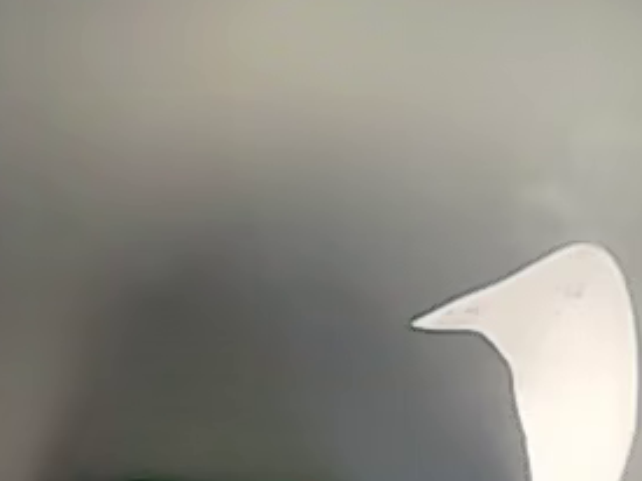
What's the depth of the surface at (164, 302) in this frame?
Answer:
around 4.6 in
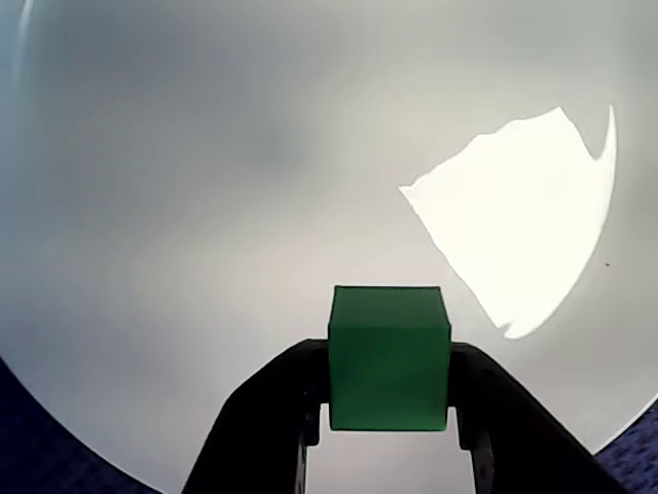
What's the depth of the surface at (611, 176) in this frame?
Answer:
around 7.7 in
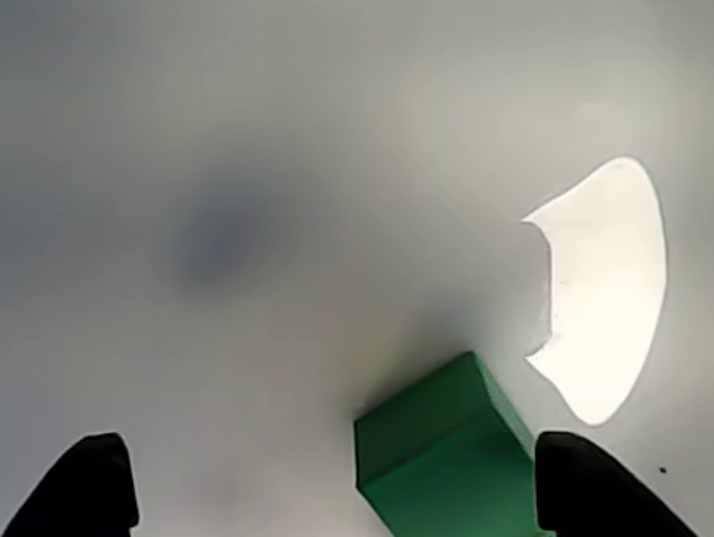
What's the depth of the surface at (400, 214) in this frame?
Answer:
around 5.2 in
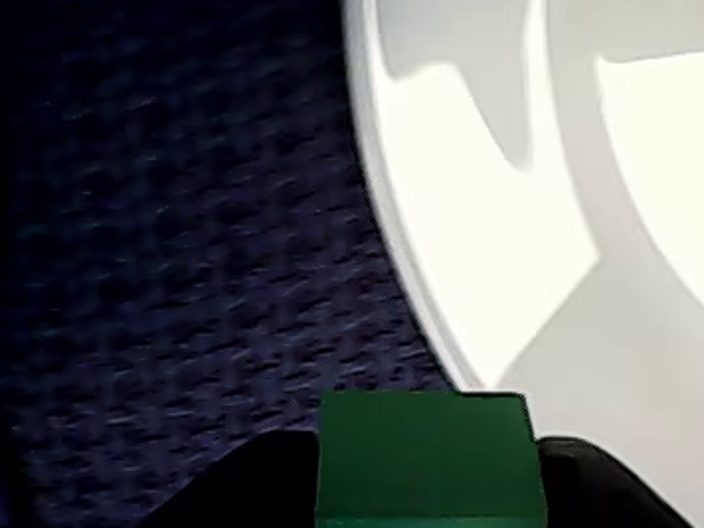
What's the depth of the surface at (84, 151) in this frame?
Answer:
around 7.2 in
